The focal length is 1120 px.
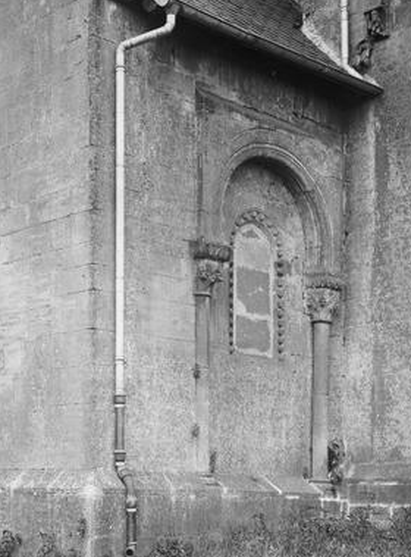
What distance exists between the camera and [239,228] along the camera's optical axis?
13565mm

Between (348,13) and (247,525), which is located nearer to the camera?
(247,525)

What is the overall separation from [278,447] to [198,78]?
443 cm

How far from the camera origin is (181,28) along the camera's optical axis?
12669mm

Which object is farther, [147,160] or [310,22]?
[310,22]

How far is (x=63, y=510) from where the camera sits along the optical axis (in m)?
11.0

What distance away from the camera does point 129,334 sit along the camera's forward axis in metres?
11.6

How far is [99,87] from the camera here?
1181 cm

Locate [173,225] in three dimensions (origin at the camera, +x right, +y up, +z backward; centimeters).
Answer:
(-35, 58, -1231)

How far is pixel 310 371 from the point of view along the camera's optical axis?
45.6 ft

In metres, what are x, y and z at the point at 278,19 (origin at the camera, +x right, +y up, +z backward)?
(0.96, 3.41, -14.74)

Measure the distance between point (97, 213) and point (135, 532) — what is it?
10.6 feet

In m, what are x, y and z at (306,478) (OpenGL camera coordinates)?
(1.21, -2.40, -13.56)

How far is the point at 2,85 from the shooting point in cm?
1291

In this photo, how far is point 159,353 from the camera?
39.0ft

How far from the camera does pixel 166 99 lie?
12393 mm

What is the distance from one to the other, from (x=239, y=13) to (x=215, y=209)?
2.65 meters

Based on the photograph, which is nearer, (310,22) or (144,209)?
(144,209)

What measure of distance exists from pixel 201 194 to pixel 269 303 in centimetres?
179

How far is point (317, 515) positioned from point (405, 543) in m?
1.40

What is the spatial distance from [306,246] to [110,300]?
3.54 meters
